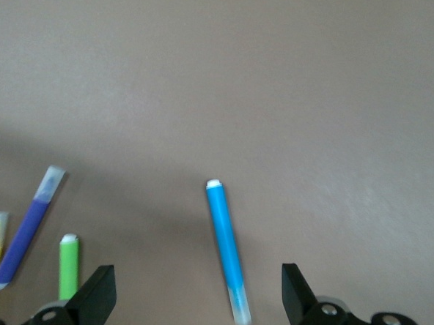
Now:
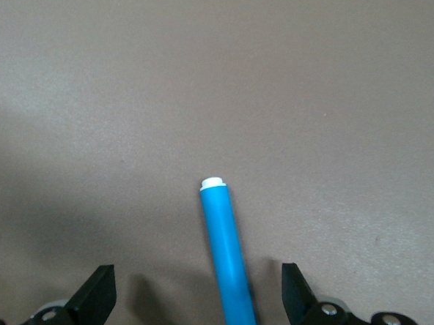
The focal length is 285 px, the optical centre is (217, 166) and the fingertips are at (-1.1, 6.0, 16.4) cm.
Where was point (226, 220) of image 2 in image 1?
[225, 218]
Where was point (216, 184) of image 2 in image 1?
[216, 185]
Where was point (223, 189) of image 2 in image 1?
[222, 190]
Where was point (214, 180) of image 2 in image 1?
[215, 182]
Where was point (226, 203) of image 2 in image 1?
[224, 202]
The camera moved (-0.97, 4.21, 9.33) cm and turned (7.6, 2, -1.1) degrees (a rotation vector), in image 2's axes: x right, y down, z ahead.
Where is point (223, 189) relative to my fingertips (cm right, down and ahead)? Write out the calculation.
In image 1: (222, 190)
Lens distortion: small
Without the rotation = (222, 190) rotated by (-7.6, -2, 1.1) degrees = (211, 229)
Disparity in y = 229 - 189 = 40 px
Pixels from centre = 229 - 166 = 63 px
Depth = (focal length × move down - pixels from centre × move ahead) / disparity = (285 × 4.21 - 63 × 9.33) / 40 = (1199.85 - 587.79) / 40 = 612.06 / 40 = 15.3 cm
Right of the camera = (x - centre x) × depth / focal length = (223 - 217) × 15.3 / 285 = 0.3 cm
Down from the camera = (y - centre y) × depth / focal length = (189 - 166) × 15.3 / 285 = 1.2 cm
Offset = (right, down, depth) - fingertips = (0.3, 1.2, 15.3) - (-1.1, 6.0, 16.4) = (1.4, -4.8, -1.1) cm
Is that point where the fingertips would close? no
